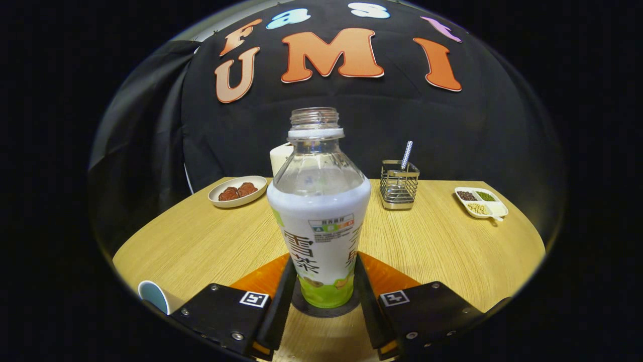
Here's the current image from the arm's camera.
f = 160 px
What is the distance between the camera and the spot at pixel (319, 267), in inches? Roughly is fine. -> Roughly 4 in.
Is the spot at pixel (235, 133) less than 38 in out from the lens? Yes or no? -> Yes.
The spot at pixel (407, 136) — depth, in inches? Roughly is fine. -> Roughly 18 in.
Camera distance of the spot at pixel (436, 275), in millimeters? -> Roughly 153 mm.
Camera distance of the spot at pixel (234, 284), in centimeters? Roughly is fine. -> Roughly 8 cm.
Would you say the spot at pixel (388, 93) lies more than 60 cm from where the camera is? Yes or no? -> No.
